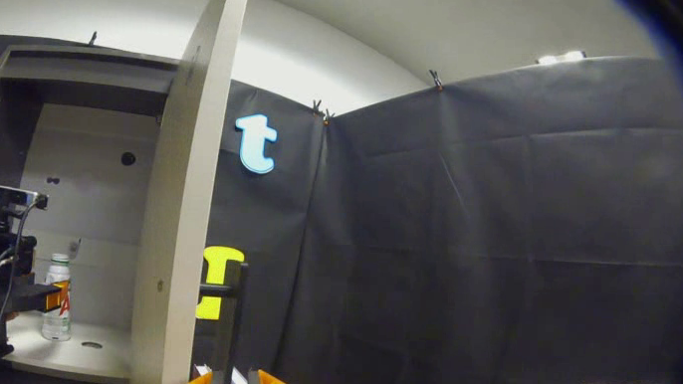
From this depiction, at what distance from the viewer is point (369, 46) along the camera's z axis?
2344mm

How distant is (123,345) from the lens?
0.45 metres

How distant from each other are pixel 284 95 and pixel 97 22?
995mm

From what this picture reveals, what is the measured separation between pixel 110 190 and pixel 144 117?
0.735ft

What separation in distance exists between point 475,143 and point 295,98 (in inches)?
32.55

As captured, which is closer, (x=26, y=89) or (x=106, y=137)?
(x=26, y=89)

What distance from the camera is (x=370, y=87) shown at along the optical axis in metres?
2.21

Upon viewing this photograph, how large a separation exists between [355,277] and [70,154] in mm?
941

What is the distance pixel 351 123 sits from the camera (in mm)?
1304

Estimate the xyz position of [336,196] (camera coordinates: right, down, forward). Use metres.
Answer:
(-0.020, 0.019, 1.228)

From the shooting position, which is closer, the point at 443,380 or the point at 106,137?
the point at 106,137

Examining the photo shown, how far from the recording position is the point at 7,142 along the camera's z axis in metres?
0.34

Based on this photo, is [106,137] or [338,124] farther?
[338,124]

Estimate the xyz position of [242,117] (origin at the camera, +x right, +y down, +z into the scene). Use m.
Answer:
(-0.348, -0.317, 1.109)

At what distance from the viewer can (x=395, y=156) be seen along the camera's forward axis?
1107 mm

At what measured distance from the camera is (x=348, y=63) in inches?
82.78

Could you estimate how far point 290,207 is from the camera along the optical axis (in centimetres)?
120.4

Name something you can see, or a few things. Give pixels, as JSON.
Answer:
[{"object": "grey cabinet door", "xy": [185, 192]}]
